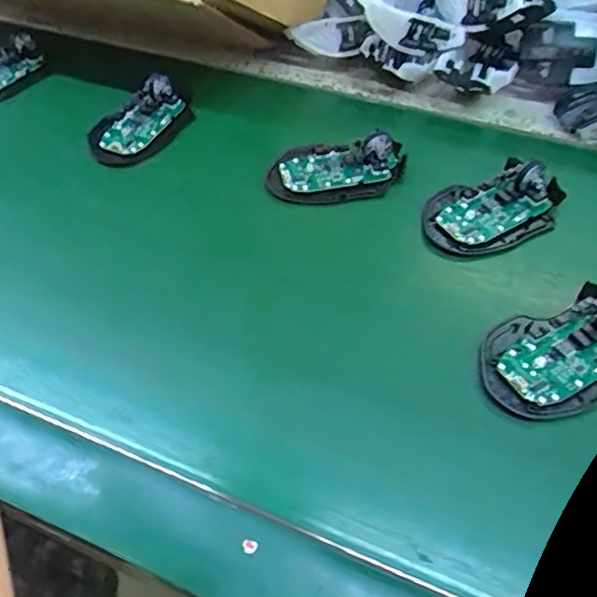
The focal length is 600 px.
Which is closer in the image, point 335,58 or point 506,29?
point 506,29

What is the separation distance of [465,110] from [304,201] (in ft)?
0.64

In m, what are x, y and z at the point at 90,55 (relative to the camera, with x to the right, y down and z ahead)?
(-0.245, -0.287, 0.708)

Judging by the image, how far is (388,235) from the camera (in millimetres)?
464

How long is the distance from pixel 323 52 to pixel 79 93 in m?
0.25

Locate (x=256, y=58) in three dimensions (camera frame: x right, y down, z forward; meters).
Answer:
(-0.043, -0.250, 0.623)

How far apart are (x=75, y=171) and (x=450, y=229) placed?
12.98 inches

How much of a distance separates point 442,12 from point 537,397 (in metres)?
0.38

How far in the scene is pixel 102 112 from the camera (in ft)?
1.86

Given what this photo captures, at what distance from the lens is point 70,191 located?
519 millimetres

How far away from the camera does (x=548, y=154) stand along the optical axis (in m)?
0.52

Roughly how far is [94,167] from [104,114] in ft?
0.21

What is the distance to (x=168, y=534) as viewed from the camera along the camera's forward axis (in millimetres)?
330

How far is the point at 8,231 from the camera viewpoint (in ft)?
1.62

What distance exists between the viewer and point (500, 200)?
0.47 m

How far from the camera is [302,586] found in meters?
0.31

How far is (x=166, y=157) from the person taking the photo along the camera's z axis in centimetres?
54.0

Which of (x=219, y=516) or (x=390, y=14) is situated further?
(x=390, y=14)

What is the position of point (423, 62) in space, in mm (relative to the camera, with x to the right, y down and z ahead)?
(116, -217, 553)

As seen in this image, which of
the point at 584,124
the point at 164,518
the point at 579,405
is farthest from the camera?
the point at 584,124

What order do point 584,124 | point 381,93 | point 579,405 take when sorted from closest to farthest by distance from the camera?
1. point 579,405
2. point 584,124
3. point 381,93

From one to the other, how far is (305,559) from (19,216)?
36.6cm
